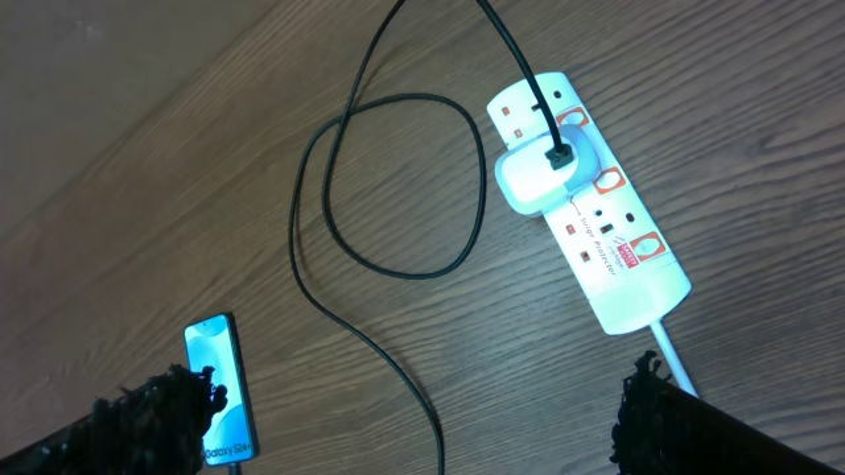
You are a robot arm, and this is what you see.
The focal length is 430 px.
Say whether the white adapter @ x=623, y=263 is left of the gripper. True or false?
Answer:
False
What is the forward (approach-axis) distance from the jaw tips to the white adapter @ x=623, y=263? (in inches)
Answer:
7.7
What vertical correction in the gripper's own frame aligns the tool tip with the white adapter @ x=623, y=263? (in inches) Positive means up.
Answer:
-2.8
